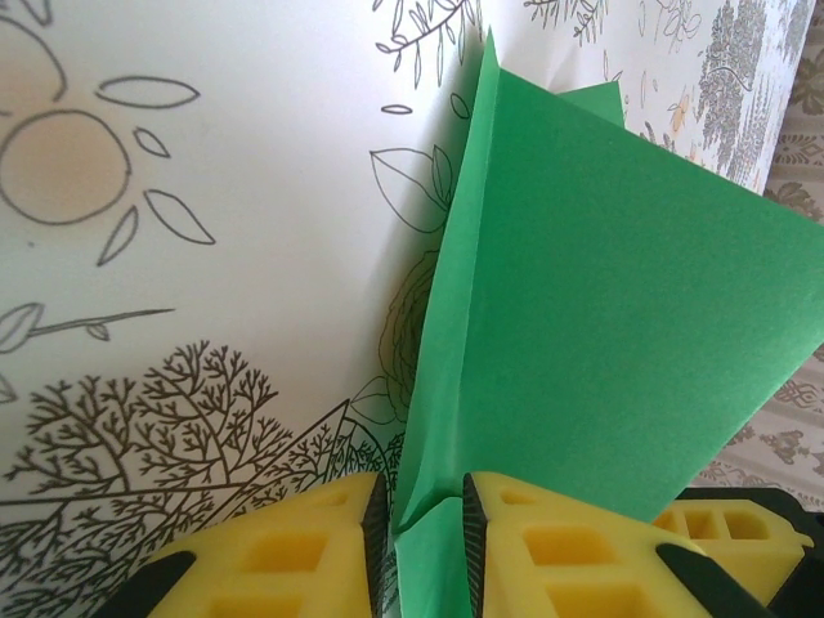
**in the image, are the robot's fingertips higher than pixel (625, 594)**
yes

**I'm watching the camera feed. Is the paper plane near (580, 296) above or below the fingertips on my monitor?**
above

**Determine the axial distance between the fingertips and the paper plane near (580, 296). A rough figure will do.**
~3 cm

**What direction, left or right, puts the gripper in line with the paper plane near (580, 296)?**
right

